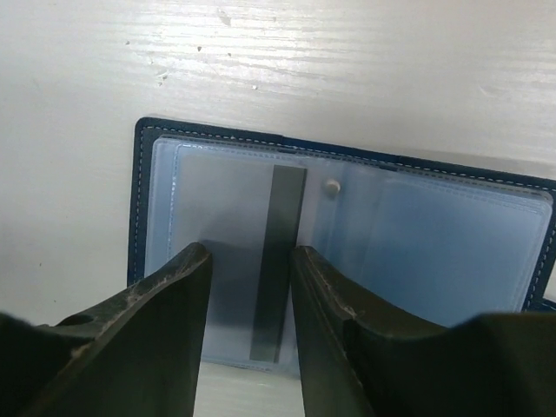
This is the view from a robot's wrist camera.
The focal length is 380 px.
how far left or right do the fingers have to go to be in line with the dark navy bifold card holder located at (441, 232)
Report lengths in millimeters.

right: 73 mm

